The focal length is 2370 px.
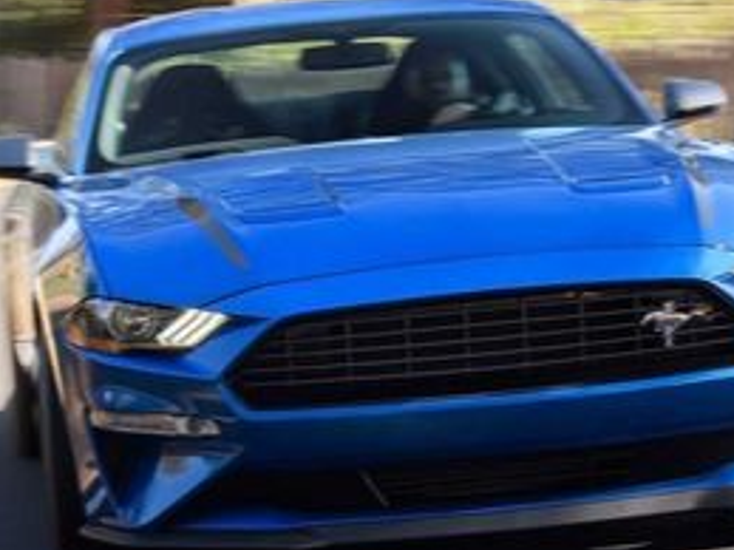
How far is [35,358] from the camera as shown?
6.92 metres

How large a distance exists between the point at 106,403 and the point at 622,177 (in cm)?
146

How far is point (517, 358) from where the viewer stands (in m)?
5.47

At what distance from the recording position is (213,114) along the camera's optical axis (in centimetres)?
735

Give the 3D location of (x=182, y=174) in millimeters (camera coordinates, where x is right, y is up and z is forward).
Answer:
(-519, 284, 6681)

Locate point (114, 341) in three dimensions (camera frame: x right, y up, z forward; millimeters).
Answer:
(-605, -160, 5680)

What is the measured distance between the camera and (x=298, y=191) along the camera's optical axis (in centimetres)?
619

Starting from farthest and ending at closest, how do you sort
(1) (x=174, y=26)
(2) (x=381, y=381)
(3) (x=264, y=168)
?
(1) (x=174, y=26) > (3) (x=264, y=168) > (2) (x=381, y=381)

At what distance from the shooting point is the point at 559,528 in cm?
546

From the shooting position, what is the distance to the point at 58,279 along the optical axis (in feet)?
20.7

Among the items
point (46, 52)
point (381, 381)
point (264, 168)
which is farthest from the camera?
point (46, 52)

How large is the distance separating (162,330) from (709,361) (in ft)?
4.21

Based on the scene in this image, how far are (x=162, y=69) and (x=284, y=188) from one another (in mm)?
1385

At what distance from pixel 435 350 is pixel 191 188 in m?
1.21

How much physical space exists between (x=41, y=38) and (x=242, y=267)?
26744mm

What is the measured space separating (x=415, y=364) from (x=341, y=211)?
603mm

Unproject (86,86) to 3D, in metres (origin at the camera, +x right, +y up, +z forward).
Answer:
(-0.92, 0.62, 7.75)

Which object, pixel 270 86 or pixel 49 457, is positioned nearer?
pixel 49 457

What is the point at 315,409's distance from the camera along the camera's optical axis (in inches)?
213

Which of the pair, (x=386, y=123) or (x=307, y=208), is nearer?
(x=307, y=208)

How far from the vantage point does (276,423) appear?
5392mm

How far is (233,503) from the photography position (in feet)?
18.1

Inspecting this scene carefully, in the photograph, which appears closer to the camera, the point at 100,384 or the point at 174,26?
the point at 100,384
